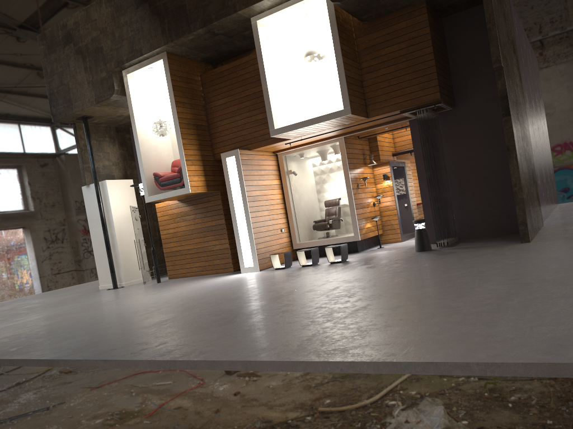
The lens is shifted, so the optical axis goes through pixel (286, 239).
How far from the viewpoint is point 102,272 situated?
49.8 feet

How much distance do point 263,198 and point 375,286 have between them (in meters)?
6.46

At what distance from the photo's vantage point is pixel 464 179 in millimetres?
11388

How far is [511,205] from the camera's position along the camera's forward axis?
10946 mm

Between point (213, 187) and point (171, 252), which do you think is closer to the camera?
point (213, 187)

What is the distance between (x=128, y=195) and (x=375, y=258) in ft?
27.3

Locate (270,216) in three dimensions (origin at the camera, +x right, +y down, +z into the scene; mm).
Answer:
(-421, -603, 13088)

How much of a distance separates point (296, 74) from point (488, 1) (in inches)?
192

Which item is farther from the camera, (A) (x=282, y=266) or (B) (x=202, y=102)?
(B) (x=202, y=102)

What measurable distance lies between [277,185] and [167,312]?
254 inches

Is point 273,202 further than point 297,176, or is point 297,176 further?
point 297,176

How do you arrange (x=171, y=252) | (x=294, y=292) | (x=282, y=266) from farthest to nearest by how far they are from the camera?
(x=171, y=252), (x=282, y=266), (x=294, y=292)

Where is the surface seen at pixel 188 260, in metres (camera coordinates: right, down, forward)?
(-2.79, 0.59, 14.16)

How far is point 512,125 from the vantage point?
8.95 m

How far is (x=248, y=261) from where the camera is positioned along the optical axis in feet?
40.9

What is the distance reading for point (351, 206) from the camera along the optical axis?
12753 mm

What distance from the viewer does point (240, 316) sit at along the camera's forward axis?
21.1 ft

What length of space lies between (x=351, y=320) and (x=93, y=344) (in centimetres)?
331

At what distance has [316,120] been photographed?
1056cm

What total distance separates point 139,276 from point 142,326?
28.3ft

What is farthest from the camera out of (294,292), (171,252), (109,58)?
(171,252)

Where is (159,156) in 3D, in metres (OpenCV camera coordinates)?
(-3.49, -2.27, 13.59)

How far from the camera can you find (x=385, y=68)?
34.8 ft
